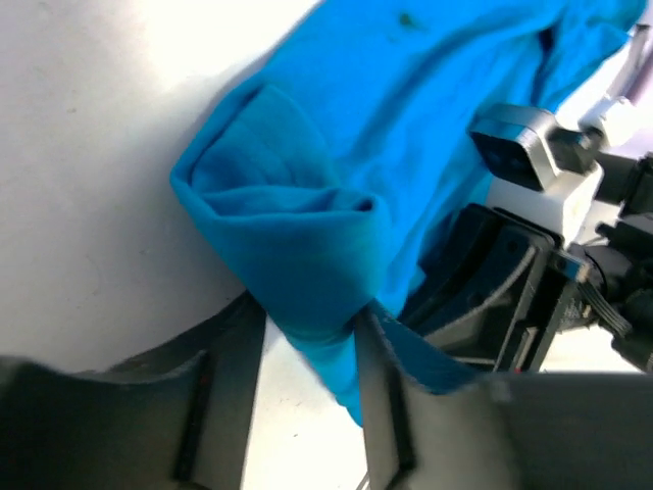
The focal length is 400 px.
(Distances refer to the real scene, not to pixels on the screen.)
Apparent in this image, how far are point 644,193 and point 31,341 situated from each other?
598 mm

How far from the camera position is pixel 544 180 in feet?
0.687

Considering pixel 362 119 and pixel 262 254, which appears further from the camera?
pixel 362 119

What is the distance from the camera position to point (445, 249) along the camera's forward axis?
24.0cm

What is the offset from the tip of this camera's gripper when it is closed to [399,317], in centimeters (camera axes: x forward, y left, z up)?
(8.3, -4.9, -2.3)

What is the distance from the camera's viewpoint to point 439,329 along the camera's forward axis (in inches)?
8.45

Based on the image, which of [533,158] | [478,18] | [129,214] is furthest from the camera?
[533,158]

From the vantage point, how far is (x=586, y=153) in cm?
19.6

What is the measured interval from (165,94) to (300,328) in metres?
0.079

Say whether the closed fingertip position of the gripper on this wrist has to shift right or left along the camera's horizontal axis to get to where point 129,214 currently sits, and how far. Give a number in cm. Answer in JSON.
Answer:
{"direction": "left", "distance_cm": 4.5}

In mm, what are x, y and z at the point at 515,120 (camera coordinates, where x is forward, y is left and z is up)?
(203, -98, 65)

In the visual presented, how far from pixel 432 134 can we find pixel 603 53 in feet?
0.908

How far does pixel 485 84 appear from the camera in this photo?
0.195m

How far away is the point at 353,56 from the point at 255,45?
3.5cm

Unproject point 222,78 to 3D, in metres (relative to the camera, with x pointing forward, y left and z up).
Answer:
(0.108, 0.028, 0.046)

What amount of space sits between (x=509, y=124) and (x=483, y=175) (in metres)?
0.044

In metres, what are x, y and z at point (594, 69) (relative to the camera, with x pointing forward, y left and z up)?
(0.341, -0.233, 0.153)

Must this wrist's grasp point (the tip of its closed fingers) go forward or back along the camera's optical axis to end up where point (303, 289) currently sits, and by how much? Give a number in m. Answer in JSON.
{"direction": "back", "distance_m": 0.031}

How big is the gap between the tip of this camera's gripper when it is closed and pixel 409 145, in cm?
7.3

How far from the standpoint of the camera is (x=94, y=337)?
0.108m

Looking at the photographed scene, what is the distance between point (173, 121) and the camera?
4.03 inches

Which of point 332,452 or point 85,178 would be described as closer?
point 85,178

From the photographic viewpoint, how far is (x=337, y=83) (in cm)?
12.8

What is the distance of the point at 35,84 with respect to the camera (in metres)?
0.078

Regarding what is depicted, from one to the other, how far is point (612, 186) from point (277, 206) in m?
0.541

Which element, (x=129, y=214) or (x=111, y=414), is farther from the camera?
(x=129, y=214)

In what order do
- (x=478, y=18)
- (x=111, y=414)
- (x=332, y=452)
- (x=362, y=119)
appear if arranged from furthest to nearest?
(x=332, y=452) → (x=478, y=18) → (x=362, y=119) → (x=111, y=414)
